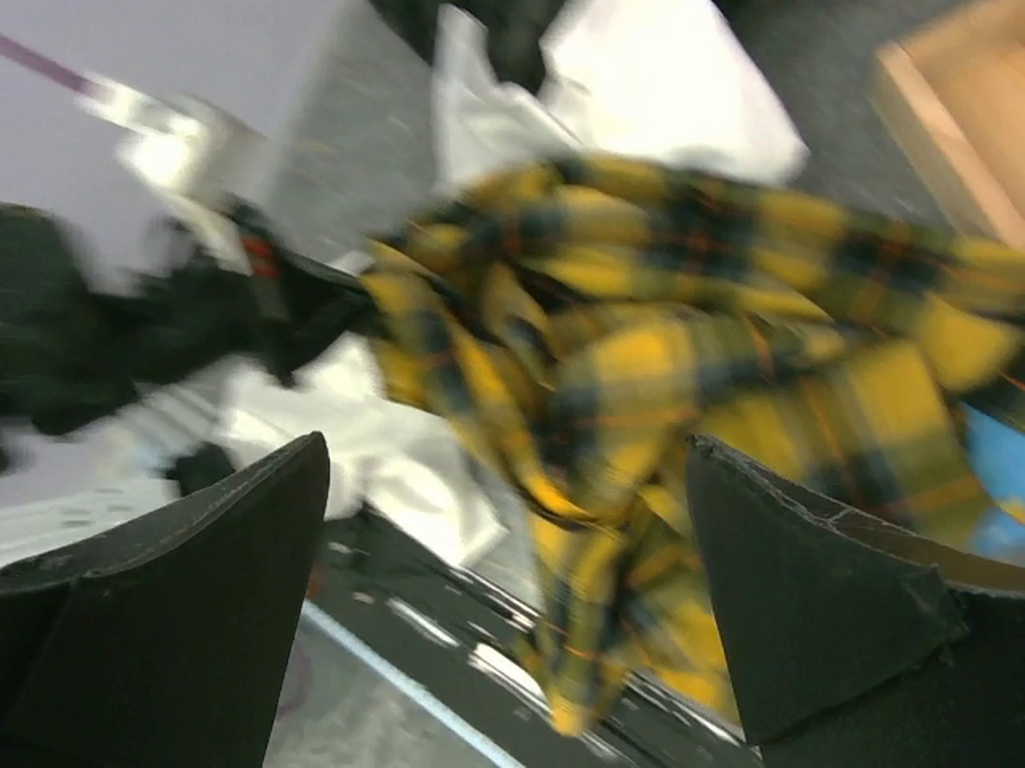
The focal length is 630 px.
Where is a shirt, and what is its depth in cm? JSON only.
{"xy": [673, 368], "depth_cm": 34.4}
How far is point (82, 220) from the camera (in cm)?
66.9
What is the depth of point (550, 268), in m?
0.447
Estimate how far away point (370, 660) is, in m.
0.582
